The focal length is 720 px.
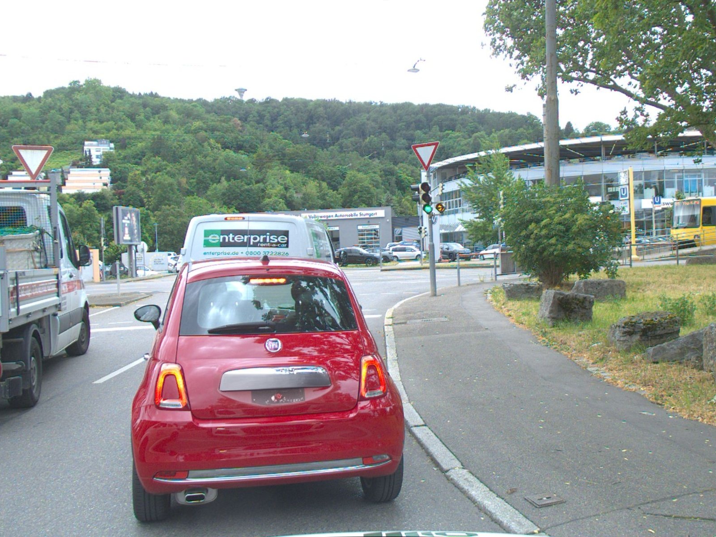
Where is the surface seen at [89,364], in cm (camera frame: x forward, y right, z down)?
(1029, -377, 128)

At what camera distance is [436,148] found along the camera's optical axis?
64.4 feet

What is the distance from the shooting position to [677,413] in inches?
241

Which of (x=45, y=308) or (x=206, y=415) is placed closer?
(x=206, y=415)

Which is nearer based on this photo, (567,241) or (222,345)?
(222,345)

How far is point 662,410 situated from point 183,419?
14.3 feet

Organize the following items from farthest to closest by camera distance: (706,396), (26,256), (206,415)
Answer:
(26,256), (706,396), (206,415)

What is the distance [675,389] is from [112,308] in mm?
15915

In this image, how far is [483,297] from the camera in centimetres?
1735

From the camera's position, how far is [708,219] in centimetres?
4416

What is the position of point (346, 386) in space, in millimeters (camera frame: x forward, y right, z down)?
(4127, -65, 641)

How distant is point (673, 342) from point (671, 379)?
3.01 ft

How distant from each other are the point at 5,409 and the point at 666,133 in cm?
2098

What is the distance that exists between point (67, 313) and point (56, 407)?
7.44 ft

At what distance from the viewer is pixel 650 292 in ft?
54.9

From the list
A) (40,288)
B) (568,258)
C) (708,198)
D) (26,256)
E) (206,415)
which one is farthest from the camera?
(708,198)

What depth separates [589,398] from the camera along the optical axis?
22.6 feet

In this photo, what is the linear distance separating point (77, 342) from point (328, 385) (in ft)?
25.0

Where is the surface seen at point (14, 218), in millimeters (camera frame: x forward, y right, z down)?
(8748, -4089, -570)

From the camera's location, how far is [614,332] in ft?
31.0

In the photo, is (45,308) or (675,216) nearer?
(45,308)

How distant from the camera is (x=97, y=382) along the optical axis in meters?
8.83

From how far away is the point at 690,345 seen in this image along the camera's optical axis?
26.0ft
